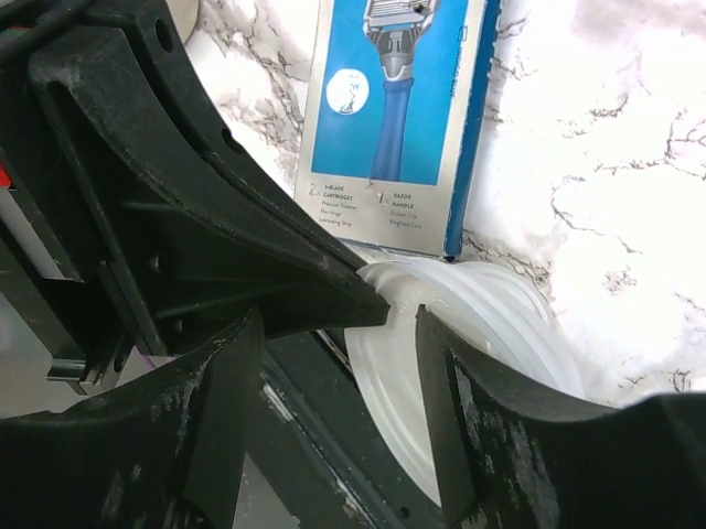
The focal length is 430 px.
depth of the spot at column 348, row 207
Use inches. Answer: 11.1 in
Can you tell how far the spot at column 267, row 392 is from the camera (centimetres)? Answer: 35.7 cm
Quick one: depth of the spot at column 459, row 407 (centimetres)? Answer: 8.9 cm
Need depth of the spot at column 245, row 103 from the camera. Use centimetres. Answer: 36.0 cm
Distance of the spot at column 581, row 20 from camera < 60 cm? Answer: yes
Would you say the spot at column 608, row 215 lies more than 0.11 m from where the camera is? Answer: yes
